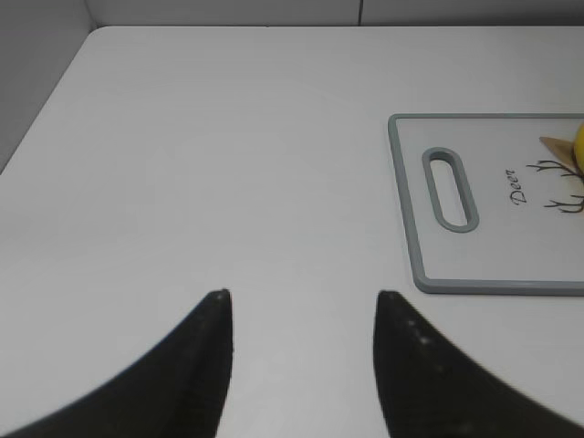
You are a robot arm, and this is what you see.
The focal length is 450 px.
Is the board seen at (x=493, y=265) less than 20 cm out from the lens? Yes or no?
no
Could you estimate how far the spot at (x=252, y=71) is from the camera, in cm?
59.1
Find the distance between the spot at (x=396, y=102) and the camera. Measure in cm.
54.2
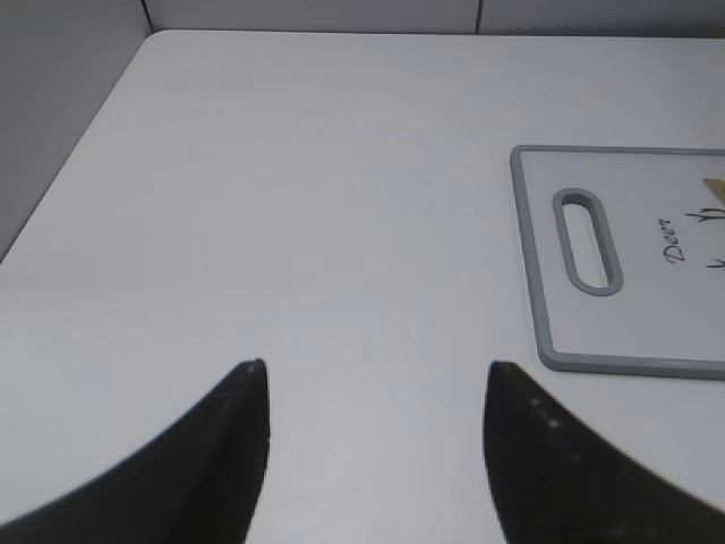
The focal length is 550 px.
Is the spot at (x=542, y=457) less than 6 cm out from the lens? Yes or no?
no
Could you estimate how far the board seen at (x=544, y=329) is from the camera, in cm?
38.8
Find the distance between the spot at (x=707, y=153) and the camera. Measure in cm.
50.1
